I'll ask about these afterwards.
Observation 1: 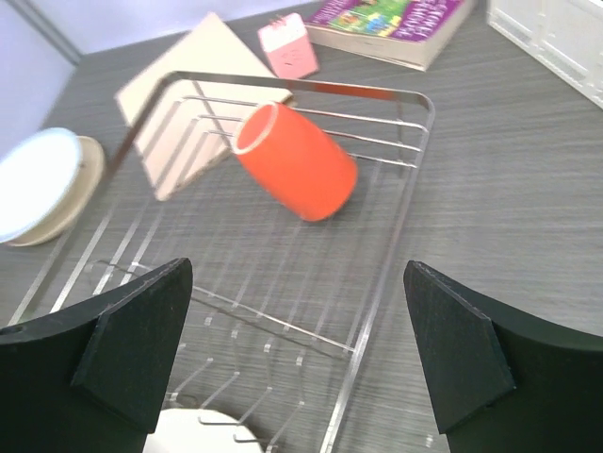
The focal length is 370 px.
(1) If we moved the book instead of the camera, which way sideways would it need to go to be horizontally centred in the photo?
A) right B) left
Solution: B
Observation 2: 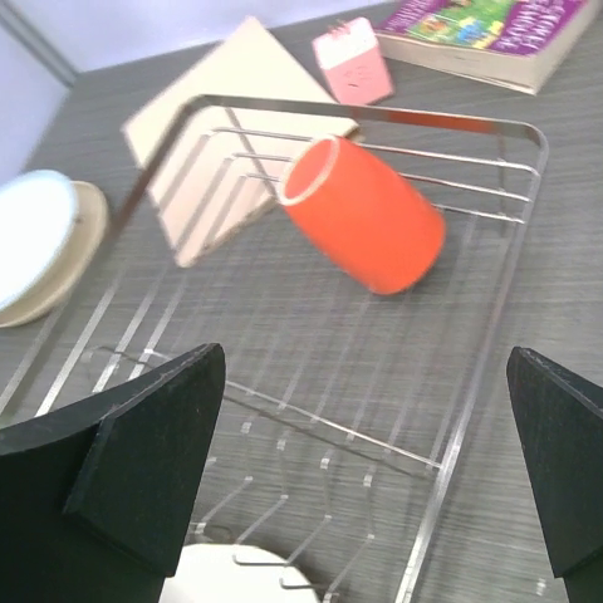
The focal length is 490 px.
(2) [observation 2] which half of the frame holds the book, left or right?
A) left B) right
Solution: B
